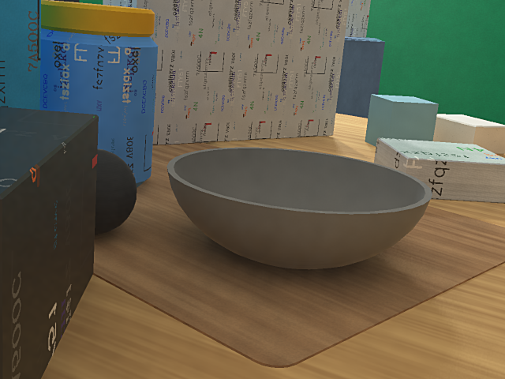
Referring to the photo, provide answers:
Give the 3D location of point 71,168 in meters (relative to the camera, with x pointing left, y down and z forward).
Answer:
(0.058, -0.007, 0.220)

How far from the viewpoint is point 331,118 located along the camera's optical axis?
643 millimetres

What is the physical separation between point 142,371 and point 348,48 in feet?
6.36

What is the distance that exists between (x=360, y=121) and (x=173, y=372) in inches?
23.22

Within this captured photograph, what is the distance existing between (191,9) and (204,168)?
0.21m

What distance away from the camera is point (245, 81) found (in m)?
0.57

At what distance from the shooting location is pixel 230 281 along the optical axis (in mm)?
283

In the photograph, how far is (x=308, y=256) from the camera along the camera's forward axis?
27.7cm

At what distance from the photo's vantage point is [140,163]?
397 millimetres

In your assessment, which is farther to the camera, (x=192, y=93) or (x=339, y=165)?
(x=192, y=93)

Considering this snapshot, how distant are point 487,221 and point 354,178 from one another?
0.329ft

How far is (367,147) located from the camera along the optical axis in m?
0.61

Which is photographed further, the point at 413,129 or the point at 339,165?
the point at 413,129

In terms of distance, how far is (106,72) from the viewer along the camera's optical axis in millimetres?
368

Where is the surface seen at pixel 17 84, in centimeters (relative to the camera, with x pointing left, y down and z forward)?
(11.2, -5.0, 33.1)

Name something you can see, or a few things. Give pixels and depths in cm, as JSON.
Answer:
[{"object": "block", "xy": [470, 132], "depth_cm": 62.1}, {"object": "jar", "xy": [102, 73], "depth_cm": 36.7}]

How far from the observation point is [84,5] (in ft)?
1.18
